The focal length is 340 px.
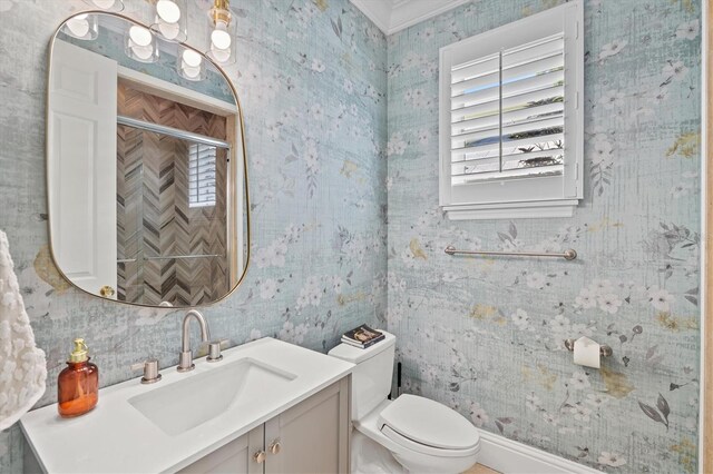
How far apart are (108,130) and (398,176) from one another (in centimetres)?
153

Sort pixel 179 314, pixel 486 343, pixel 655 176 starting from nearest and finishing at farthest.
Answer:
pixel 179 314
pixel 655 176
pixel 486 343

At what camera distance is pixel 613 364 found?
4.91ft

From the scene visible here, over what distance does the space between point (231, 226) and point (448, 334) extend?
135cm

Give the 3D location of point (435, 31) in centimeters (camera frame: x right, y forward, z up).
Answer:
(46, 197, 121)

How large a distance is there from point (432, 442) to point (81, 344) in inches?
51.6

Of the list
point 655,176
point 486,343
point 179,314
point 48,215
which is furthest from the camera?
point 486,343

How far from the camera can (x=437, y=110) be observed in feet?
6.46

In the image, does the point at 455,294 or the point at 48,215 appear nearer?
the point at 48,215

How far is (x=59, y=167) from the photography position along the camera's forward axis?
3.00 ft

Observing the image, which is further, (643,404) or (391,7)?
(391,7)

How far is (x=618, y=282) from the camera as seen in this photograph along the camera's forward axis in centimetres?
148

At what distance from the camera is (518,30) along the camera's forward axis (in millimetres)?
1674

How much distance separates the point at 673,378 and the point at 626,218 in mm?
681

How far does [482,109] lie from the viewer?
1771 mm

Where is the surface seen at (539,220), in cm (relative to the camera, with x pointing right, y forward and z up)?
(91, 166, 8)

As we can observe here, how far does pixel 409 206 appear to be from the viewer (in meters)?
2.10

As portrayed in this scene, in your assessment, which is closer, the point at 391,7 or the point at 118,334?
the point at 118,334

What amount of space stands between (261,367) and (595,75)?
6.22 feet

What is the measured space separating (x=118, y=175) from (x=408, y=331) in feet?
5.57

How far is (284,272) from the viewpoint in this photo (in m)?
1.52

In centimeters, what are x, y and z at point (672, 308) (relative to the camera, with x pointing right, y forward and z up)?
(130, 138, -30)

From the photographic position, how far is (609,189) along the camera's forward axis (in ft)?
4.92
